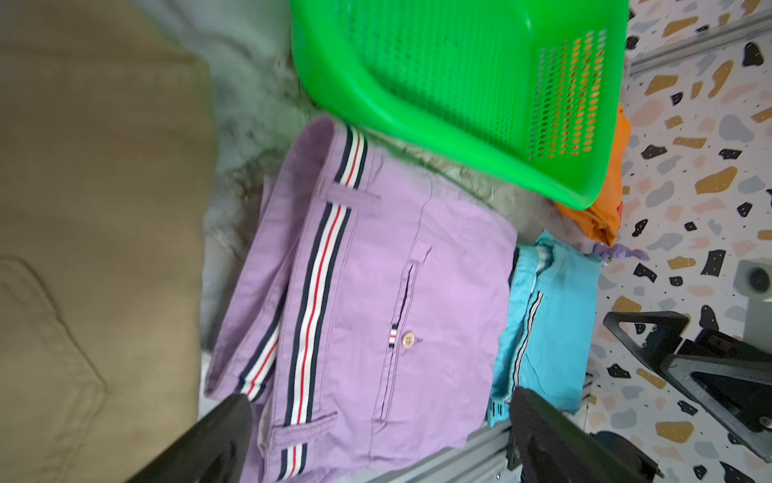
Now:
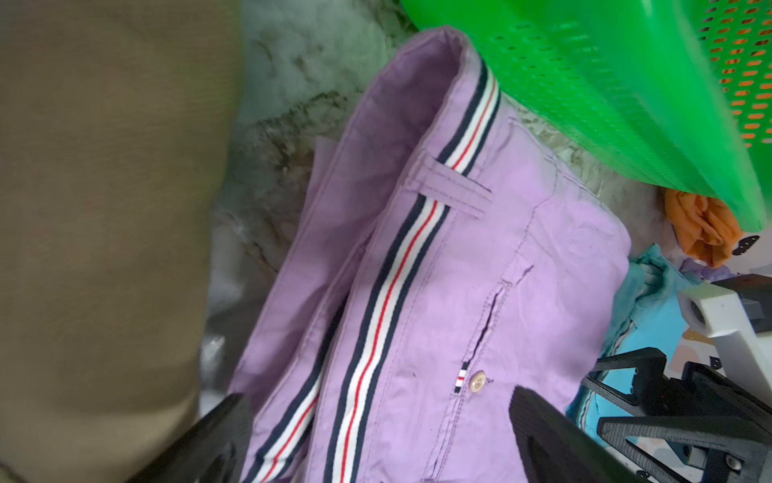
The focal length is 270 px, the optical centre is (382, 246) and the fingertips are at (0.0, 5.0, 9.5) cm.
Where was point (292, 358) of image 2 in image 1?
[259, 311]
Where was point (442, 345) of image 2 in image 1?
[371, 308]
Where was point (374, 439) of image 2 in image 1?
[324, 373]
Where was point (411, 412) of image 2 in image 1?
[352, 357]
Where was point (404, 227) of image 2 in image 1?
[322, 223]
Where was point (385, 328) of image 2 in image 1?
[321, 291]
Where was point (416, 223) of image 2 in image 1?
[329, 220]
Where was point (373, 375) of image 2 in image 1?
[317, 325]
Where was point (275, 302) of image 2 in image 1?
[244, 278]
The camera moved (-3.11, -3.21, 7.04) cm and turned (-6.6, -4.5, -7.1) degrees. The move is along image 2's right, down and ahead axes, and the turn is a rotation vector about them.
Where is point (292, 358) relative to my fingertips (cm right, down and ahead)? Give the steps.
Match in image 1: (259, 311)
Lens distortion: small
With the camera's turn undone = (259, 311) rotated by (6.6, 4.5, 7.1) degrees = (281, 264)
Shift in y = 264 − 358 = -94 px
Pixels from centre = 264 − 246 = 18 px
Depth = (focal length × move down − pixels from centre × move ahead) ÷ shift = (270 × (-3.21) − 18 × 7.04) ÷ (-94) = (-866.7 − 126.72) ÷ (-94) = -993.42 ÷ (-94) = 10.6 cm
Right of the camera ≈ -3.5 cm
Down from the camera ≈ 4.1 cm
Offset = (right, down, depth) − fingertips = (-3.5, 4.1, 10.6) − (0.0, 5.0, 9.5) = (-3.5, -0.9, 1.1) cm
Between the fingers? maybe
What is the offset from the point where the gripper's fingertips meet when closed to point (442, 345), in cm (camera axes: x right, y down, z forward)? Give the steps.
Match in image 1: (371, 308)
Lens distortion: small
With the camera's turn undone = (371, 308) rotated by (6.6, 4.5, 7.1) degrees = (387, 275)
Shift in y = 275 − 345 = -70 px
Pixels from centre = 275 − 246 = 29 px
Depth = (focal length × move down − pixels from centre × move ahead) ÷ shift = (270 × (-3.21) − 29 × 7.04) ÷ (-70) = (-866.7 − 204.16) ÷ (-70) = -1070.86 ÷ (-70) = 15.3 cm
Right of the camera ≈ 3.4 cm
Down from the camera ≈ 5.2 cm
Offset = (right, down, depth) − fingertips = (3.4, 5.2, 15.3) − (0.0, 5.0, 9.5) = (3.4, 0.2, 5.8) cm
Between the fingers? no
